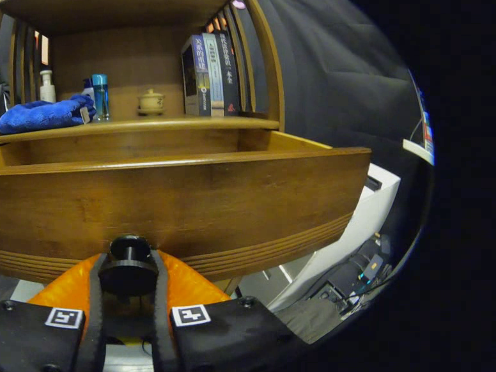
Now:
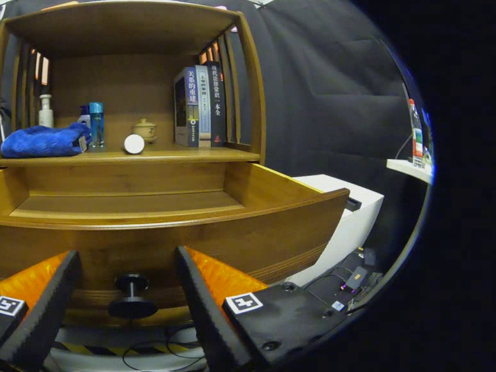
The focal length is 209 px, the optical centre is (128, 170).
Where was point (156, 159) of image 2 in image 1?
[164, 125]
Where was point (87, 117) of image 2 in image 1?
[91, 90]
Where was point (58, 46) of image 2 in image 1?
[56, 23]
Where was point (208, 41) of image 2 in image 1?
[213, 12]
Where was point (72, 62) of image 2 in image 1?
[72, 38]
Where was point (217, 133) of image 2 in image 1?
[230, 101]
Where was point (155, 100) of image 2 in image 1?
[162, 72]
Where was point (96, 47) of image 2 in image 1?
[97, 21]
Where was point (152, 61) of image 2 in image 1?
[157, 32]
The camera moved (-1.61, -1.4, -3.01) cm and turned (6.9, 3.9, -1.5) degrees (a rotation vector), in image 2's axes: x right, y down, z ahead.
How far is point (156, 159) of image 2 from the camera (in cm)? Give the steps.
Same point in image 1: (164, 125)
Lens distortion: too large to triangulate
Estimated depth: about 36.2 cm
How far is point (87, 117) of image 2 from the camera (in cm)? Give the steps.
Same point in image 1: (91, 90)
Lens distortion: too large to triangulate
Estimated depth: about 60.7 cm
